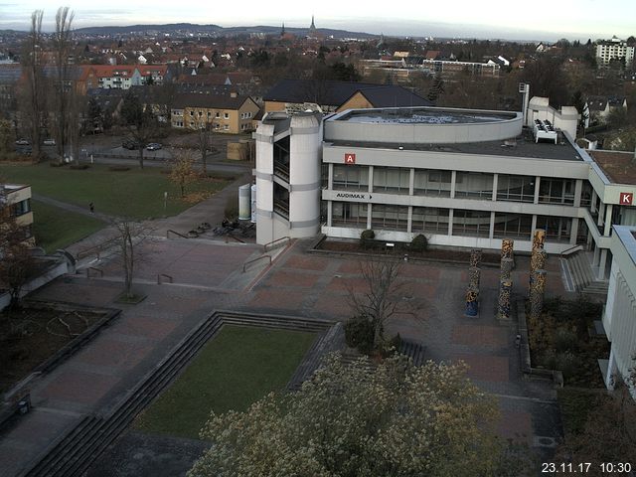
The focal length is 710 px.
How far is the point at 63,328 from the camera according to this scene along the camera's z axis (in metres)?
30.6

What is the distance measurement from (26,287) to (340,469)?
84.7 ft

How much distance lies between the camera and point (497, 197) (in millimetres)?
41094

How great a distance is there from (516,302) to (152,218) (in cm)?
2731

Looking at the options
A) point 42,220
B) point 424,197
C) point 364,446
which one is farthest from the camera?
point 42,220

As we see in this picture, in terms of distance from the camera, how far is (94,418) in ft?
76.6

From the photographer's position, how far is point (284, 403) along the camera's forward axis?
2284 centimetres

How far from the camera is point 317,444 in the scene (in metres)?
13.1

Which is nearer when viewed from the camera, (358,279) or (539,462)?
(539,462)

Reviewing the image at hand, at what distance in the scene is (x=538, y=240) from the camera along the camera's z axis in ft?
111

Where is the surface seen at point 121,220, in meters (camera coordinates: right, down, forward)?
(-13.43, -1.26, 48.47)

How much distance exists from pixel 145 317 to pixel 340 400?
61.8ft

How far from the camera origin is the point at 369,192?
42.4m

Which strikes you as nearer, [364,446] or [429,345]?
[364,446]

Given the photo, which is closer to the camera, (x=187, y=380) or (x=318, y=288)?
(x=187, y=380)

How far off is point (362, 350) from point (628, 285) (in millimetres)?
10301

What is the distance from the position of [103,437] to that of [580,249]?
28.2 m

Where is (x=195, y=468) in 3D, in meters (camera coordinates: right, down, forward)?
(-2.35, 4.41, 13.57)

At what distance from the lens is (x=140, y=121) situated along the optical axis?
74.8 meters

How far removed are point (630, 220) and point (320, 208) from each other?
18042mm

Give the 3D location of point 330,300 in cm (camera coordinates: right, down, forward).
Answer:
(59, 296, 3375)

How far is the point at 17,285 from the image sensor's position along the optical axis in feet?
105

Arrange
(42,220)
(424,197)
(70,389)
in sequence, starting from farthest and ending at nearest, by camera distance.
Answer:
(42,220) > (424,197) > (70,389)
